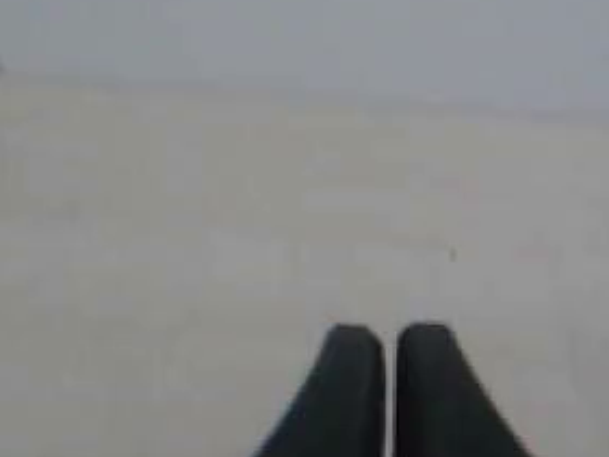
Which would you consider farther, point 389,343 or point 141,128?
point 141,128

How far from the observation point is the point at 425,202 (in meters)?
0.591

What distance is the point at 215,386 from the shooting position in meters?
0.451

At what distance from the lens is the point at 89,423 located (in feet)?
1.408

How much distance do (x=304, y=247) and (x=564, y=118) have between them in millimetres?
233

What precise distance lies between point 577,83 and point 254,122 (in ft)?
0.682

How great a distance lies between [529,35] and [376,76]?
0.333 ft

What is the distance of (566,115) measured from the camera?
2.235 ft

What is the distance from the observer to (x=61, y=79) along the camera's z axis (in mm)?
692

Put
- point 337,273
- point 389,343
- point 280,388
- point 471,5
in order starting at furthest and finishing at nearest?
point 471,5, point 337,273, point 280,388, point 389,343

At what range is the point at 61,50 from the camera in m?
0.684

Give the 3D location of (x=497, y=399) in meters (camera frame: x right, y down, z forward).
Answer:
(0.080, 0.071, 0.449)

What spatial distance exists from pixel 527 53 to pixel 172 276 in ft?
0.920

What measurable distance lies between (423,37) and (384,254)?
179 mm

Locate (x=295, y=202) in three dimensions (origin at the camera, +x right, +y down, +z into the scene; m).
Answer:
(-0.005, -0.014, 0.584)

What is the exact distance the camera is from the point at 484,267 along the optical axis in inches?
21.16

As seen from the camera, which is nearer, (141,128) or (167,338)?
(167,338)

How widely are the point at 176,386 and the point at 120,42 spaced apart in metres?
0.299

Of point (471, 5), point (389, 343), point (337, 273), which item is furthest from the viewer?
point (471, 5)

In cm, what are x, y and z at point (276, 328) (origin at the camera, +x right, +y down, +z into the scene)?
(-1.2, 4.4, 48.6)

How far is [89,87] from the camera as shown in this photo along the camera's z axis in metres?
0.697

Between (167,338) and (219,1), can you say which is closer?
(167,338)

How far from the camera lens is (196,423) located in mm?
431
